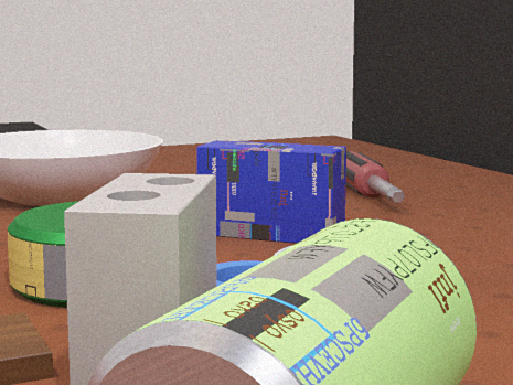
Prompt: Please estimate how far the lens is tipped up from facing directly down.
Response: 79°

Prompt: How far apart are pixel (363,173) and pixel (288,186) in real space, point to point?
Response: 144 mm

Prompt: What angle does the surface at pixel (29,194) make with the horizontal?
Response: 37°

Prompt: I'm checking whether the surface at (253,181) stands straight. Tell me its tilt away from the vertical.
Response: 0°

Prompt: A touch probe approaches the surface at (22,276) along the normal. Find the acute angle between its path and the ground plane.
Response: 0°

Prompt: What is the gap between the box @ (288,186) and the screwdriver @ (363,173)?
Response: 65 mm

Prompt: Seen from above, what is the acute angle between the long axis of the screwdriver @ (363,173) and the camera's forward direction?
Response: 8°

